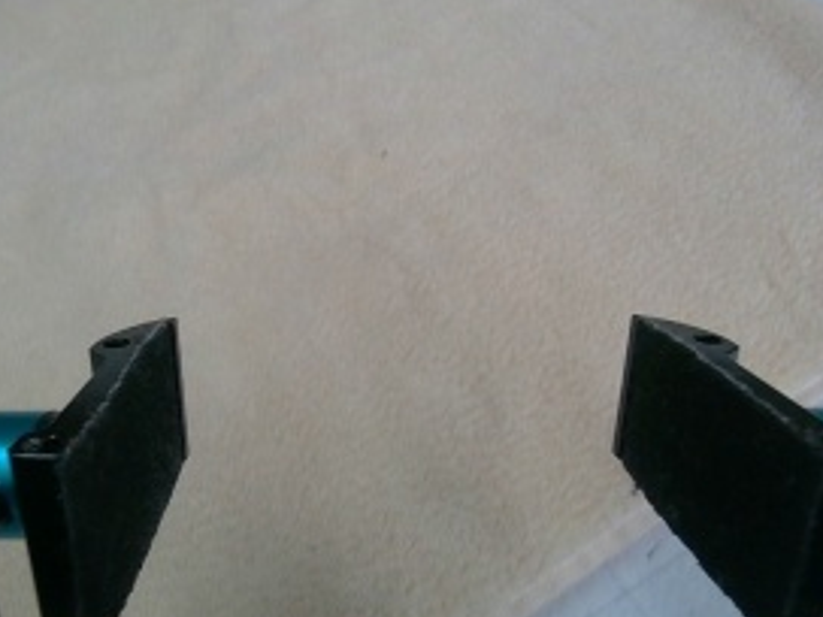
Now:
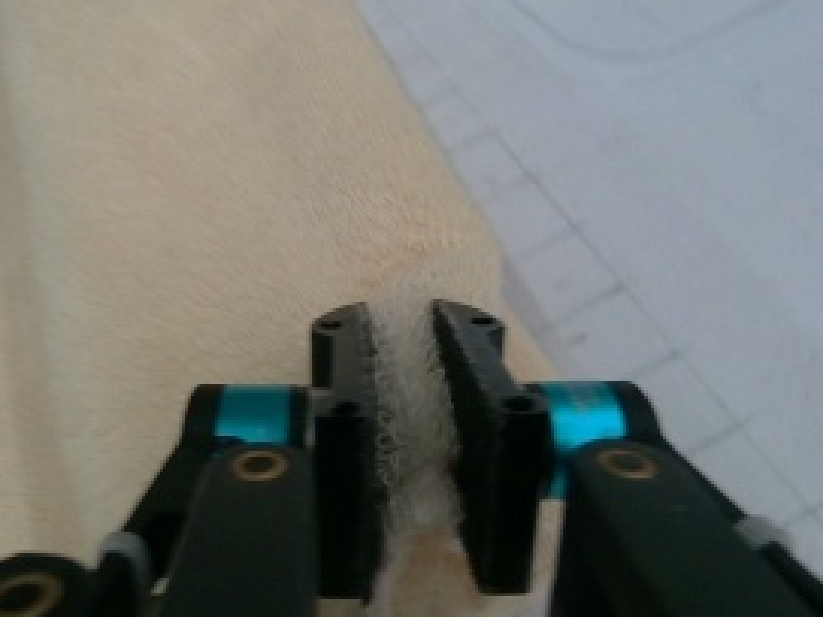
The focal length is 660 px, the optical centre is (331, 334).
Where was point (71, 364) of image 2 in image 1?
hidden
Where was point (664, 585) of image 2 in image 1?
on the gripper
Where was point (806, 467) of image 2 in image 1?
hidden
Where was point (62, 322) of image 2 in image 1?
hidden
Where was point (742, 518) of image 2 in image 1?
on the gripper
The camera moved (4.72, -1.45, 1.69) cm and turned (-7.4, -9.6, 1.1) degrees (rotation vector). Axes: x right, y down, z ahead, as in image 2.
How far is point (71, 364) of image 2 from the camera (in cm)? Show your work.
Same point in image 1: hidden, so can't triangulate
Depth ≈ 17.4 cm
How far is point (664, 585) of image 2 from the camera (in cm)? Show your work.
Same point in image 1: it moves with the camera, so can't triangulate
Depth ≈ 5.2 cm
